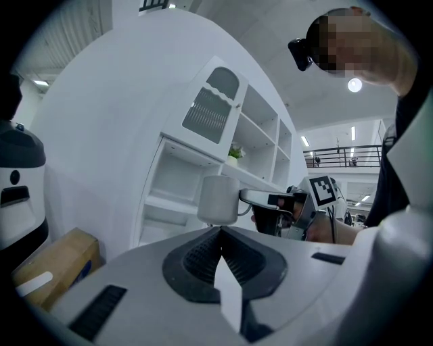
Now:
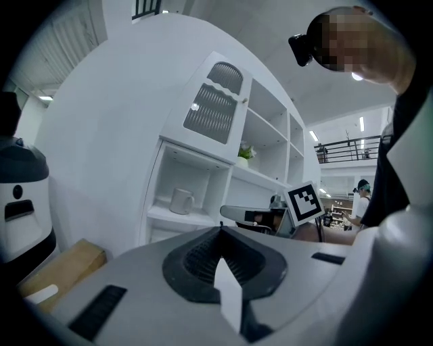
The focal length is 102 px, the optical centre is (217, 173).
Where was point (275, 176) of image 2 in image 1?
[262, 175]
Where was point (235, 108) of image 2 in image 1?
[229, 112]
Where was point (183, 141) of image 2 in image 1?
[181, 139]
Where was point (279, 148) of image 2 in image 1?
[267, 150]
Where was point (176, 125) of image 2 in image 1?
[176, 123]
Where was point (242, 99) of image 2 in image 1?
[236, 104]
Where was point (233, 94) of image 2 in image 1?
[229, 99]
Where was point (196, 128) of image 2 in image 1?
[193, 128]
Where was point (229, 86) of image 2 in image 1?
[226, 91]
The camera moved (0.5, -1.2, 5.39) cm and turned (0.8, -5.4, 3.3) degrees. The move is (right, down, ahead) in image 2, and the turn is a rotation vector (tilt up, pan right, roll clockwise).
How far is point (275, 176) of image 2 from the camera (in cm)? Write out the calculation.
In image 1: (262, 175)
Lens distortion: too large to triangulate
Depth by eye: about 63.8 cm
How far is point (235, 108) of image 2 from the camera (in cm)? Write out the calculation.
In image 1: (229, 112)
Lens distortion: too large to triangulate
Depth by eye: about 42.3 cm
